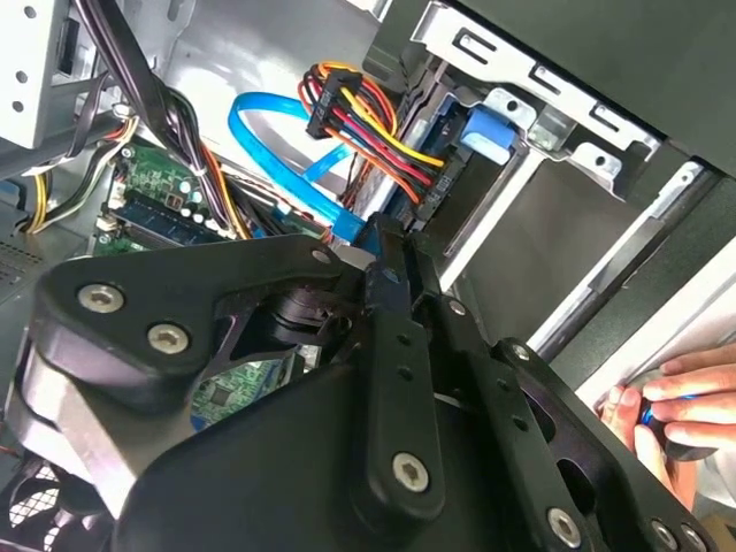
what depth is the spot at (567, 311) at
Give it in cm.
16.9 centimeters
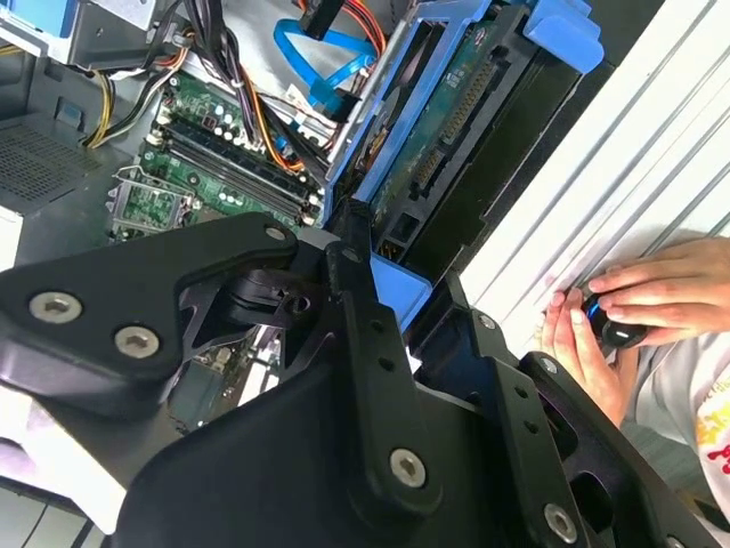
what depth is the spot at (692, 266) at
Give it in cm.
41.2 centimeters
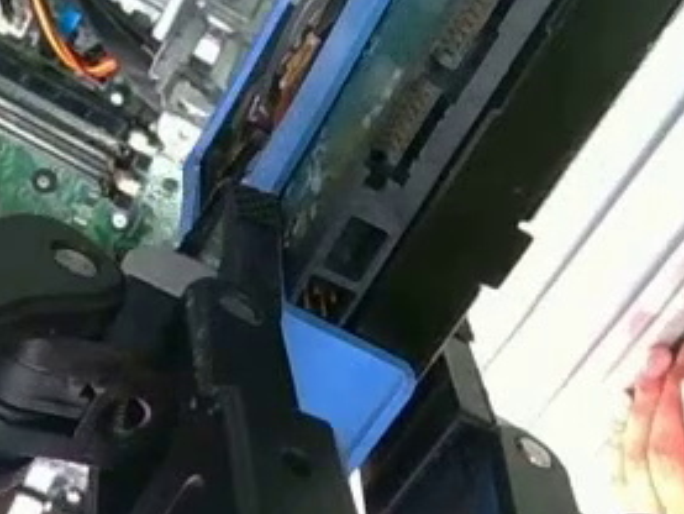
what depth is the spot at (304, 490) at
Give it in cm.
8.6 centimeters
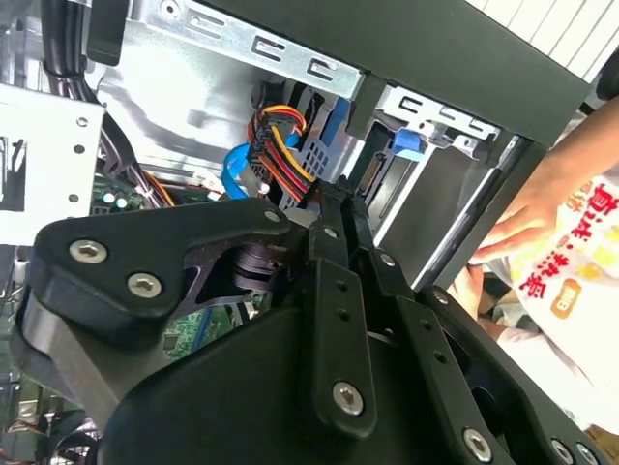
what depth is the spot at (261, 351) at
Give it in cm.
7.3 centimeters
